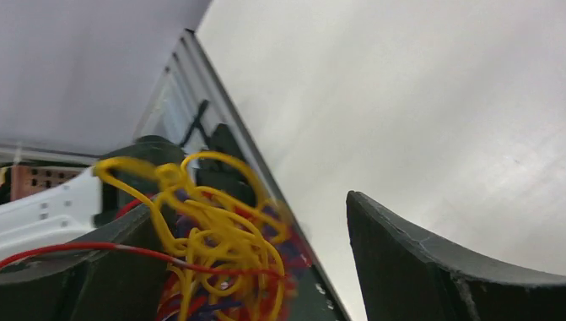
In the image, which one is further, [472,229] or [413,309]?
[472,229]

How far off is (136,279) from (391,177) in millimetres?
218

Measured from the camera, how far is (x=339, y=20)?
336 mm

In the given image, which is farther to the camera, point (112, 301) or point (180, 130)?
point (180, 130)

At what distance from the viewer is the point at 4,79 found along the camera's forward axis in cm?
50.2

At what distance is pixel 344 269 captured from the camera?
302 millimetres

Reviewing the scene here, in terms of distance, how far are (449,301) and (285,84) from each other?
32.9 centimetres

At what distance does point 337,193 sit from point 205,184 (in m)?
0.128

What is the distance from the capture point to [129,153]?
30.6 cm

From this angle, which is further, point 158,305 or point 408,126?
point 408,126

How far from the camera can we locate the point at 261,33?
42.1 cm

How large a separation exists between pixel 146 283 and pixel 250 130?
31.2 cm

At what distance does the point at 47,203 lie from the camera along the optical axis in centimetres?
31.9

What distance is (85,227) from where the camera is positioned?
29.9 cm

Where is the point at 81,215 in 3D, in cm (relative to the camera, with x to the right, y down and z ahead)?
(-17.4, 4.8, 30.4)

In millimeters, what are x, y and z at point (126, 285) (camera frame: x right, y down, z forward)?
(-42, 34, 96)

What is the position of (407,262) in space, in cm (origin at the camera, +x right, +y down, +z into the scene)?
(3.0, 2.4, 8.9)

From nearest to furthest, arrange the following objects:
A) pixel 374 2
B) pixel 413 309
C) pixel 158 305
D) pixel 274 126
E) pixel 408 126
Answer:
pixel 413 309, pixel 158 305, pixel 408 126, pixel 374 2, pixel 274 126

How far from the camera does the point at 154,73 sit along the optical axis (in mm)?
603

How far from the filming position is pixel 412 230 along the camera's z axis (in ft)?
0.337

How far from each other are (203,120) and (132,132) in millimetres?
250

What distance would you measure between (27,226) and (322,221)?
26.7cm

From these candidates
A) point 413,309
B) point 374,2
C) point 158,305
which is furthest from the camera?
point 374,2
